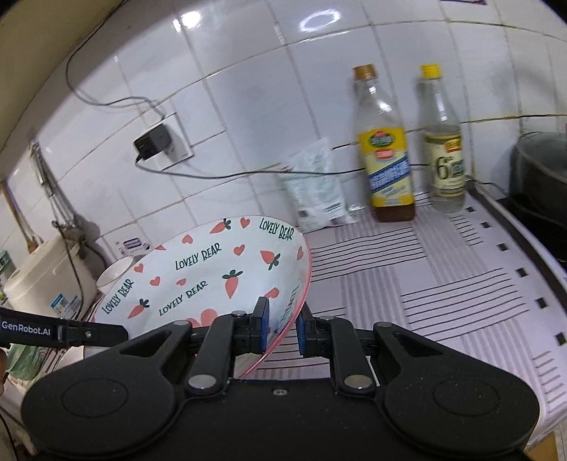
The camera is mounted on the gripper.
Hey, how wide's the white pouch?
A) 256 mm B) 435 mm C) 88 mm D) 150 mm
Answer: C)
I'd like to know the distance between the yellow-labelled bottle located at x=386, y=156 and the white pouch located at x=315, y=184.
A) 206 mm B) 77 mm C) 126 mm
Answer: C)
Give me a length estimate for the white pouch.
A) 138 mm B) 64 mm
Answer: A)
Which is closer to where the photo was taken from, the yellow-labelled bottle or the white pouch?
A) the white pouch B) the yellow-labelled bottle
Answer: B)
